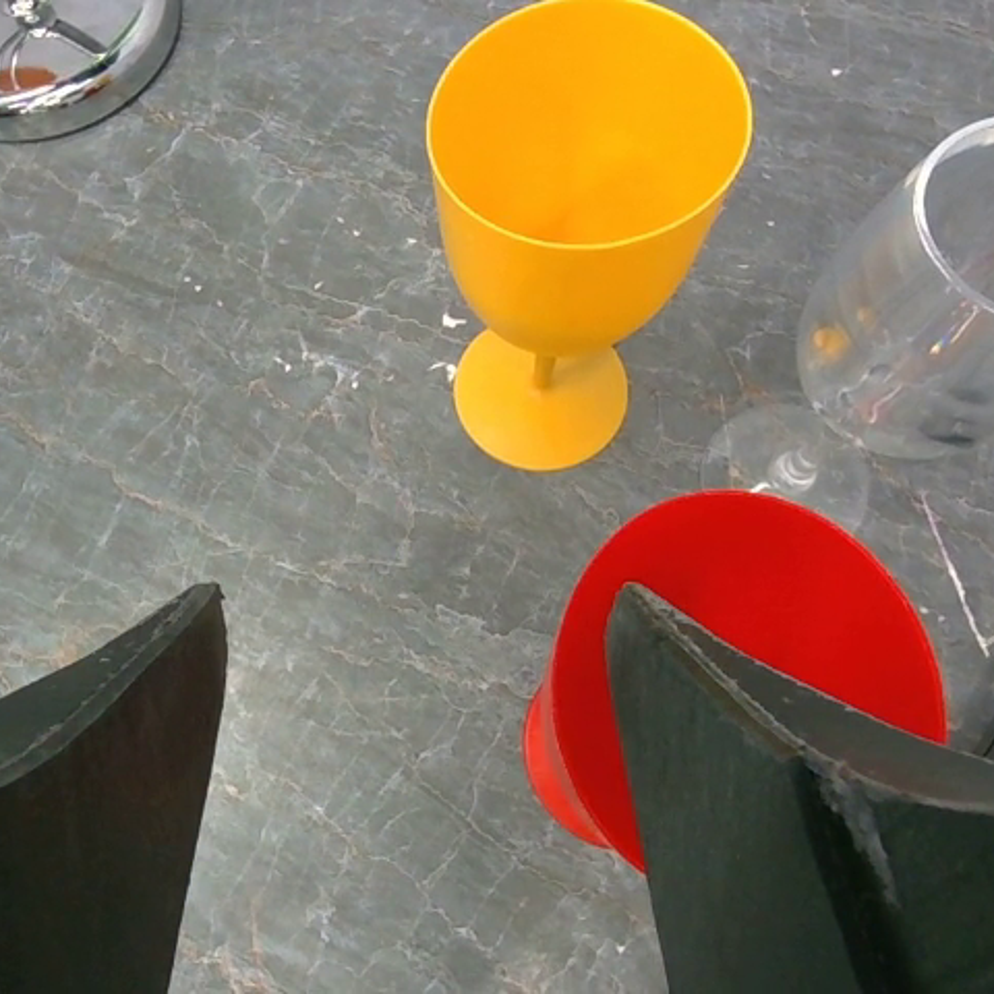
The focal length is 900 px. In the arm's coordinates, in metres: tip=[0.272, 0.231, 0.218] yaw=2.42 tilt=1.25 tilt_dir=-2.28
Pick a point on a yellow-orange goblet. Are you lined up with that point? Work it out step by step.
Yellow-orange goblet: at (591, 104)
Spot straight below the gripper: (441, 734)
Error right in the picture: about 0.050 m
Error up in the picture: about 0.172 m
Picture right, in the arm's axes = (cos(yaw), sin(yaw)) = (cos(2.42), sin(2.42)) = (-0.751, 0.661)
Picture up, in the arm's axes = (-sin(yaw), cos(yaw)) = (-0.661, -0.751)
Move = error right * picture right + error up * picture up = 0.050 * (-0.751, 0.661) + 0.172 * (-0.661, -0.751) = (-0.151, -0.096) m
Target = tip + move = (0.272, 0.231) + (-0.151, -0.096) = (0.121, 0.135) m
Length of the move = sqrt((-0.151)^2 + (-0.096)^2) = 0.179 m
Lined up (within 0.02 m)? 0.179 >= 0.02, so no
